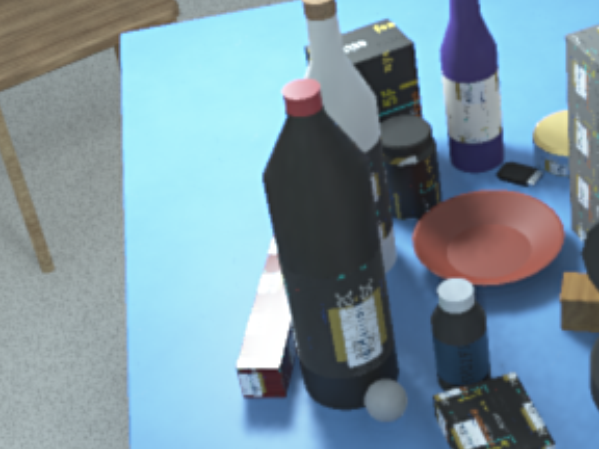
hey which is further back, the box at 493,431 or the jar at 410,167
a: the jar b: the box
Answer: a
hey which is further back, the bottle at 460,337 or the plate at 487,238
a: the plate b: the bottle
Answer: a
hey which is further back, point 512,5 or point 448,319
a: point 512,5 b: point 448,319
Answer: a
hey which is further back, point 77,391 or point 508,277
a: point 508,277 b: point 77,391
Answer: b
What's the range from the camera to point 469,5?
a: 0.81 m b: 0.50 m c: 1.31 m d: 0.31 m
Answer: c
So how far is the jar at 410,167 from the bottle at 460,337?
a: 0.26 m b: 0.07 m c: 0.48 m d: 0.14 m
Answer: a
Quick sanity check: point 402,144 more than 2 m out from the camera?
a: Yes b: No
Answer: b
